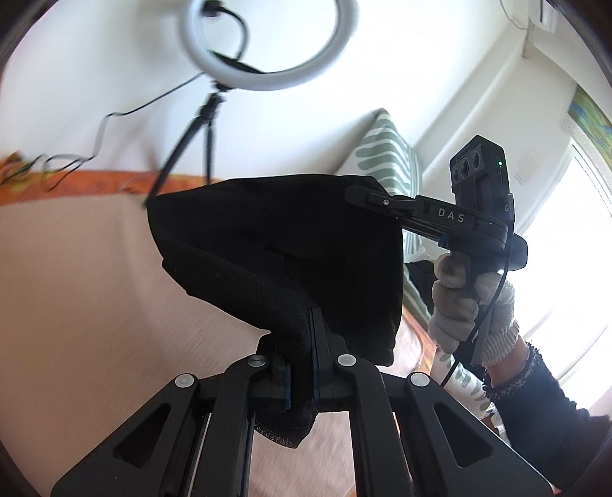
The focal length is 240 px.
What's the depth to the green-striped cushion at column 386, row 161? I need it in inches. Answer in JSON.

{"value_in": 26.5}

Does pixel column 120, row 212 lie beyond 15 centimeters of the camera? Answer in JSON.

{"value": true}

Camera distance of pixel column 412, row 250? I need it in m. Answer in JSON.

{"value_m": 1.013}

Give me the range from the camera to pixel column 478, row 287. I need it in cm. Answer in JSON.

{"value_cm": 15.5}

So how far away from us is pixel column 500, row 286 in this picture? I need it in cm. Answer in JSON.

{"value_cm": 14.2}

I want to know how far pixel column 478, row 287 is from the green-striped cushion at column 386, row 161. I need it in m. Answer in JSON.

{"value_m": 0.624}

